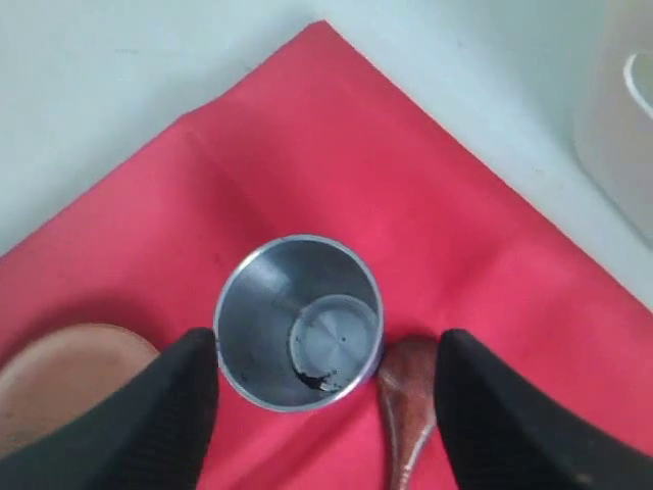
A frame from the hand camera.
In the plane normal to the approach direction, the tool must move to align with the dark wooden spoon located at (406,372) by 4.4 centimeters to the right and 9.4 centimeters down.
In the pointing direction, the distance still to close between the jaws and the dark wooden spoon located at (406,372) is 12.3 centimeters.
